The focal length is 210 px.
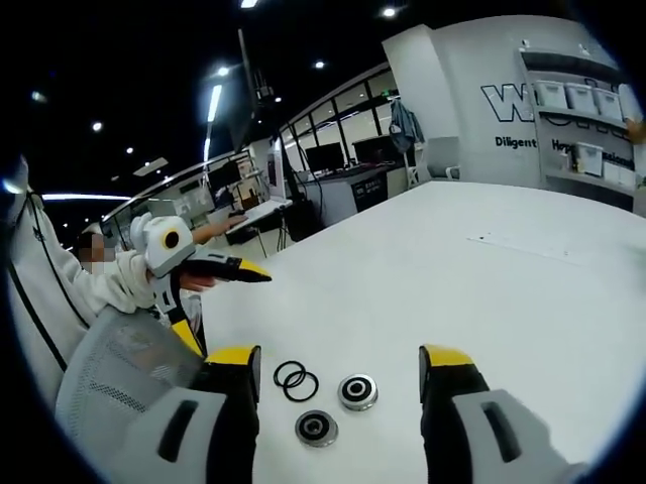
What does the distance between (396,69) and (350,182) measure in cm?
164.9

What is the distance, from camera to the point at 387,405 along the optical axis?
0.174m

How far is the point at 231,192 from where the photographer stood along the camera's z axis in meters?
3.421

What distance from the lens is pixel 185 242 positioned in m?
0.232

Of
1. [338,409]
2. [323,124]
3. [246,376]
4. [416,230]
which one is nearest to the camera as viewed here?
[246,376]

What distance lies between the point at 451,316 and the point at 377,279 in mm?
163

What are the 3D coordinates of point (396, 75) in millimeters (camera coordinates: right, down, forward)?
(760, -2110, 1892)

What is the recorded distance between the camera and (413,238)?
50.8cm

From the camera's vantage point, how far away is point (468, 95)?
59.43 inches

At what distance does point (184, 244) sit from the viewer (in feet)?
0.758

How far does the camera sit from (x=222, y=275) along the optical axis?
0.871 feet

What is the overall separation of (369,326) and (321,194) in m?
2.281

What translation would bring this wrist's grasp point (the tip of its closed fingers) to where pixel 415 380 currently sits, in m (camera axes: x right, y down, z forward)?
(0.086, 0.085, 0.067)

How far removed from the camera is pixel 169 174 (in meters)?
3.906

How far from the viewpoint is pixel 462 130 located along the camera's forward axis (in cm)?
174.3

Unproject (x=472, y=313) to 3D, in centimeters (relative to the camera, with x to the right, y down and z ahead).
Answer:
(19.7, 9.2, 24.7)

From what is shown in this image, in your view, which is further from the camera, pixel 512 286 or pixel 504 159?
pixel 504 159

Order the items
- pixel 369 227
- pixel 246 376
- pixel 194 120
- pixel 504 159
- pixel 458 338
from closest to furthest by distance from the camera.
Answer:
pixel 246 376 < pixel 458 338 < pixel 369 227 < pixel 504 159 < pixel 194 120

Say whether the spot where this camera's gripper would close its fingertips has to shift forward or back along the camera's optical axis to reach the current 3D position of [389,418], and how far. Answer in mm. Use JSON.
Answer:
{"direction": "forward", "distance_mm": 34}

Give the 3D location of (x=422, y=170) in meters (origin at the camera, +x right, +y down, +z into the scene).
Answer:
(1.036, -0.904, 2.240)

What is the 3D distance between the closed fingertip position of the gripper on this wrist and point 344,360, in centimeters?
14.7

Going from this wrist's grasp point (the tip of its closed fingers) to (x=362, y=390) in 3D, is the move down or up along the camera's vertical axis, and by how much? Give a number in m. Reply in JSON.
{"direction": "down", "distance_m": 0.083}

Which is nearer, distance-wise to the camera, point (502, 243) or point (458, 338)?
point (458, 338)

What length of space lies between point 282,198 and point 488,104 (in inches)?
92.64

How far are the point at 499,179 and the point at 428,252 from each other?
96.1cm

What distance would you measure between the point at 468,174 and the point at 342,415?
1364mm

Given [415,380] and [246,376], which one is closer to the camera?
[246,376]
